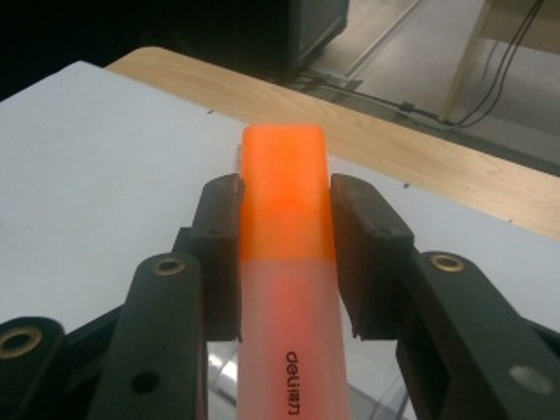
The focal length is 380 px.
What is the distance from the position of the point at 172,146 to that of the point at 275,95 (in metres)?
0.150

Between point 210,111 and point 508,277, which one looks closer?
point 508,277

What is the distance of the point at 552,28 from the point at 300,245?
1.414 metres

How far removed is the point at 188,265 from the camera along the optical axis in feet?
0.221

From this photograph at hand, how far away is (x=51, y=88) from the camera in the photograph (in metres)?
0.401

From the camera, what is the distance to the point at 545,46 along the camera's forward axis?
3.850 ft

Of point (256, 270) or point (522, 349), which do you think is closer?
point (522, 349)

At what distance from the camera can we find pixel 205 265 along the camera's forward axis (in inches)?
2.80

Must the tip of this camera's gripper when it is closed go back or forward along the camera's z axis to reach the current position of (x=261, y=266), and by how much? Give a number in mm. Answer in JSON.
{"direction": "back", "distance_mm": 33}

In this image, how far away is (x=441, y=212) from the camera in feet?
0.976

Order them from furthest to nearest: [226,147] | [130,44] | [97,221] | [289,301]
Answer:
[130,44], [226,147], [97,221], [289,301]

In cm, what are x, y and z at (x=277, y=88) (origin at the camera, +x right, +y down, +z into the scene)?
(-0.3, -14.2, 44.5)

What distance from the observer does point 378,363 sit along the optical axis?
222mm

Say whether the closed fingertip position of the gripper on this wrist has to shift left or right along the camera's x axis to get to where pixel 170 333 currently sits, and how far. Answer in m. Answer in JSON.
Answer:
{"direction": "left", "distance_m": 0.018}

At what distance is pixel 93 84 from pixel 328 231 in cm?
41.2

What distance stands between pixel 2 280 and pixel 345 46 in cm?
193.1

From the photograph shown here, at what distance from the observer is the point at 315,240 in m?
0.083

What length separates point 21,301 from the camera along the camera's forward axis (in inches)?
9.37

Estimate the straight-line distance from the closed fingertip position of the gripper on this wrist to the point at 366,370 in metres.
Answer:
0.144

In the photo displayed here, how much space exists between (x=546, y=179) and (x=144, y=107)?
1.264 feet

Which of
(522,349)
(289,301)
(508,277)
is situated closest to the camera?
(522,349)

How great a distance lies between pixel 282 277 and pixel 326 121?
0.347 metres

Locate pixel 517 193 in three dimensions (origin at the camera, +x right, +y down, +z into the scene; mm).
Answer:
(206, -14, 342)

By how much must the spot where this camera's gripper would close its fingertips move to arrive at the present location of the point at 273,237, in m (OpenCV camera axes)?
(-0.004, -0.001, -0.030)

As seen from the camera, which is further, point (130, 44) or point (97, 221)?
point (130, 44)

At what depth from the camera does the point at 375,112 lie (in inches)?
59.78

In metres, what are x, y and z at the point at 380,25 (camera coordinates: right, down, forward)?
(0.541, -0.997, 2.076)
